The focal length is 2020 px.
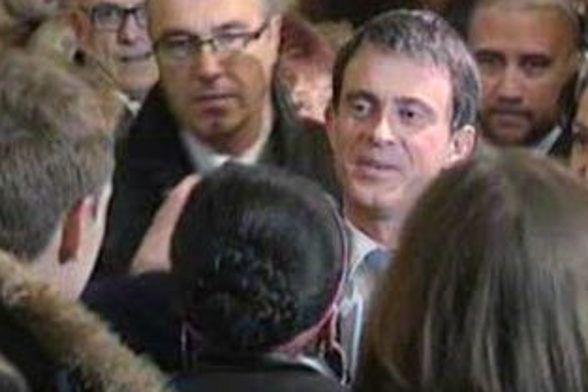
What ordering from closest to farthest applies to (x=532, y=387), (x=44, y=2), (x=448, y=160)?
(x=532, y=387), (x=448, y=160), (x=44, y=2)

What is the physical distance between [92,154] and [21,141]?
0.09 meters

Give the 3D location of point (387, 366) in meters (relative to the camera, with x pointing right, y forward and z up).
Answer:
(0.08, 1.68, -0.14)

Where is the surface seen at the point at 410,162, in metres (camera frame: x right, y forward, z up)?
(0.16, 2.82, 0.05)

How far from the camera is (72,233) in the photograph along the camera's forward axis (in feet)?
7.39

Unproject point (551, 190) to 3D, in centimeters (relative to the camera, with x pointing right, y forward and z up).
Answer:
(22, 168, 0)

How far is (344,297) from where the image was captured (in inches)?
105

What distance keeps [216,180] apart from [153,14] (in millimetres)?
1101

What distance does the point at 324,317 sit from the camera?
84.2 inches

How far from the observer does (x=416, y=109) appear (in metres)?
2.85

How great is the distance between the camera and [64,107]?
2.26 meters

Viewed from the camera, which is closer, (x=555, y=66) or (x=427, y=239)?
(x=427, y=239)

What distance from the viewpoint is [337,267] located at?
7.03 ft

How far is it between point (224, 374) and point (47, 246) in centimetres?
26

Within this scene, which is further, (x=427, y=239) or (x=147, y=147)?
(x=147, y=147)

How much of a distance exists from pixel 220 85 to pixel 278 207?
1.02 metres

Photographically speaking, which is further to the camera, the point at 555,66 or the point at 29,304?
the point at 555,66

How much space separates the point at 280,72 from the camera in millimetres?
3511

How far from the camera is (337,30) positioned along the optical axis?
4217 mm

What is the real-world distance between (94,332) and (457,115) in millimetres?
1010

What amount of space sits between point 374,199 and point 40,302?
0.88 meters

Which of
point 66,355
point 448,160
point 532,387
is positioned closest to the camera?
point 532,387

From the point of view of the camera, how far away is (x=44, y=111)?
7.39 feet
